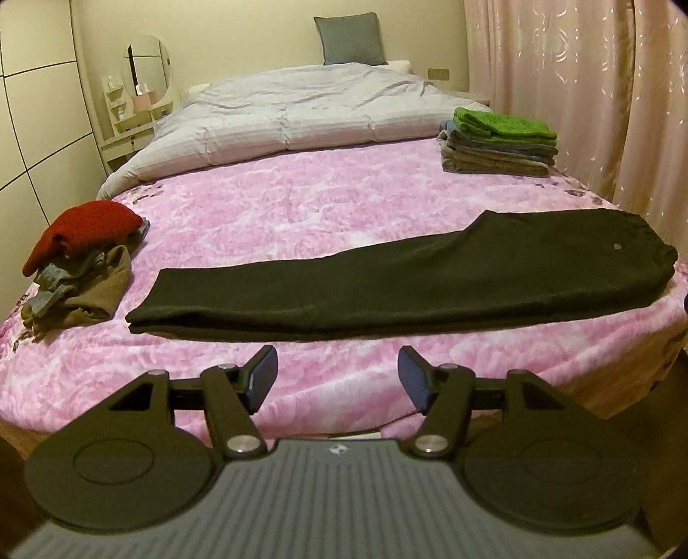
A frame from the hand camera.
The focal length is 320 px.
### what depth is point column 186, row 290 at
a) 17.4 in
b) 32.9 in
a

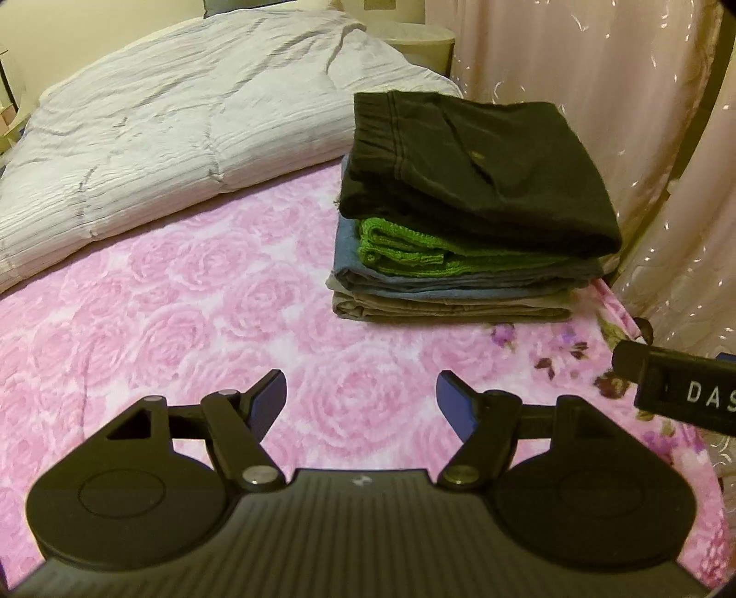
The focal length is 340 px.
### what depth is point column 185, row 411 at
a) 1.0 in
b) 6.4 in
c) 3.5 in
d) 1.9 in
c

